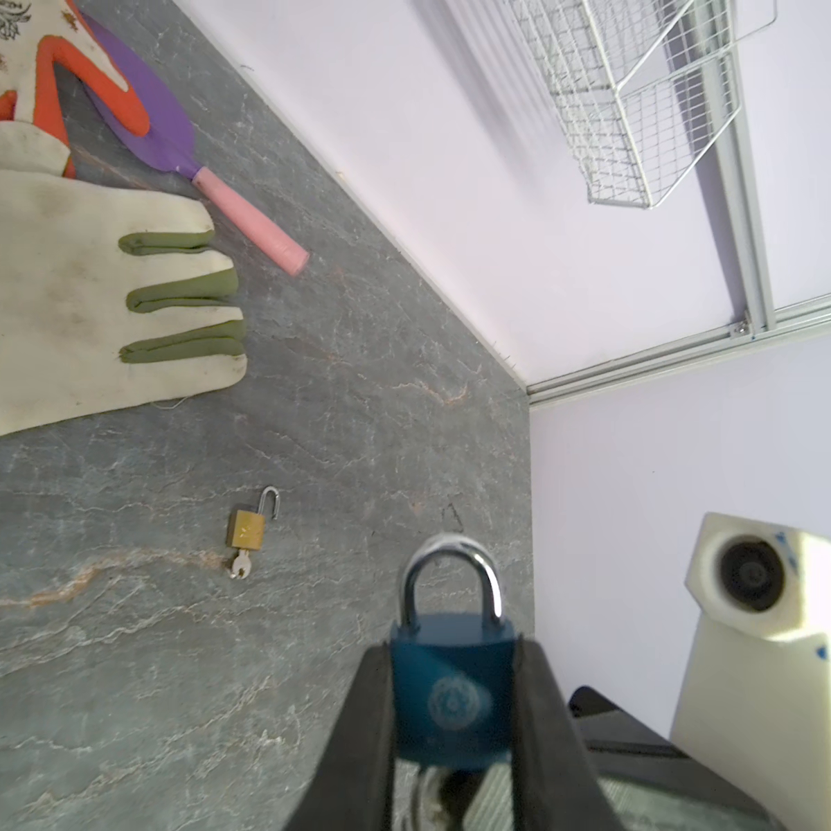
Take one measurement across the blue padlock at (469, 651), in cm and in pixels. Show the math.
True size ≈ 2.3 cm
Opposite edges: (390, 648), (513, 654)
Size in the image = √((513 - 390)² + (654 - 648)²) = 123 px
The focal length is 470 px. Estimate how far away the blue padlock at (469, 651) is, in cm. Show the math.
Distance from the camera = focal length × true size / size in the image = 470 × 2.3 / 123 = 8.8 cm
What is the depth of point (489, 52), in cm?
46.9
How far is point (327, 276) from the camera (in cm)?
49.2
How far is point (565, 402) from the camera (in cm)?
88.3
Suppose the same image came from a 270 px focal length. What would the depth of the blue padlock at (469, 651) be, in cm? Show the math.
Distance from the camera = focal length × true size / size in the image = 270 × 2.3 / 123 = 5.0 cm
